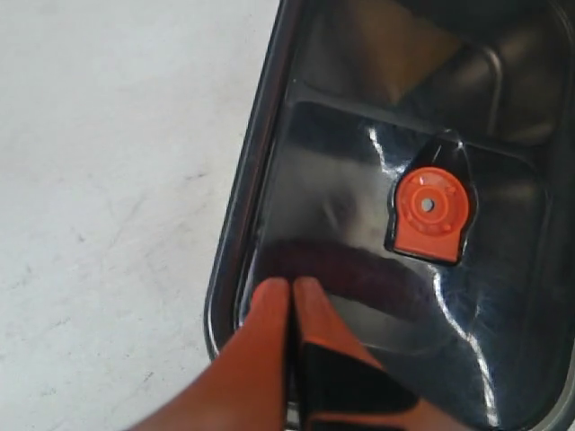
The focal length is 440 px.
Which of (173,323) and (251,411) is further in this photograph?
(173,323)

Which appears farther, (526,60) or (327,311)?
(526,60)

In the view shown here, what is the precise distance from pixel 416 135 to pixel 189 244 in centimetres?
12.7

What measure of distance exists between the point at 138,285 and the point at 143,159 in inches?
2.54

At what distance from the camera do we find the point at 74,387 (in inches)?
8.63

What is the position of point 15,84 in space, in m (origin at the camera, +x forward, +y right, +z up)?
(0.225, -0.136, 0.056)

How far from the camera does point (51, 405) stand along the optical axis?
0.217m

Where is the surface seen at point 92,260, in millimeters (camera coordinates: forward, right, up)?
(224, -98, -33)

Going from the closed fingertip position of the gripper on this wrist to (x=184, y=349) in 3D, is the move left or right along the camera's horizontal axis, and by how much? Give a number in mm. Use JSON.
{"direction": "left", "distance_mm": 54}

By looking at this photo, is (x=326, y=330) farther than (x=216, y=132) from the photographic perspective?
No

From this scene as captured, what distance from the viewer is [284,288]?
10.7 centimetres

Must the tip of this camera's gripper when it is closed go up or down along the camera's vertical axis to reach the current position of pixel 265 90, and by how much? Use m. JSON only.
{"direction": "up", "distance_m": 0.073}

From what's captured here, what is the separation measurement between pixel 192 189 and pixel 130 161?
3.4 centimetres

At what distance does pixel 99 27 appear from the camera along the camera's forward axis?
0.233 m

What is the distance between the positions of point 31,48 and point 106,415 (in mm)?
188

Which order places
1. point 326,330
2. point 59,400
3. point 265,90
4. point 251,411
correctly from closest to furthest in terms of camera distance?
point 251,411 → point 326,330 → point 265,90 → point 59,400

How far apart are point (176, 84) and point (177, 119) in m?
0.019

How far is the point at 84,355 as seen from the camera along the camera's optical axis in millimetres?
221

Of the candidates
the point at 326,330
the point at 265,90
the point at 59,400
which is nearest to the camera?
the point at 326,330

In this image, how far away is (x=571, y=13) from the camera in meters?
0.222

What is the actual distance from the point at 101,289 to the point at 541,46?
253mm

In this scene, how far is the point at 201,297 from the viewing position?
0.230 m

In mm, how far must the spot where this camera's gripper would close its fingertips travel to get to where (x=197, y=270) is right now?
121

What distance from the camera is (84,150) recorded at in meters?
0.227

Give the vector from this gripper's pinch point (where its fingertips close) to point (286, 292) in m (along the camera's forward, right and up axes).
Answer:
(-0.014, -0.002, 0.009)

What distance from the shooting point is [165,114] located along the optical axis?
234 millimetres

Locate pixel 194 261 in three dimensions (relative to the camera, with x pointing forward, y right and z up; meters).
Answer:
(0.231, -0.048, -0.035)
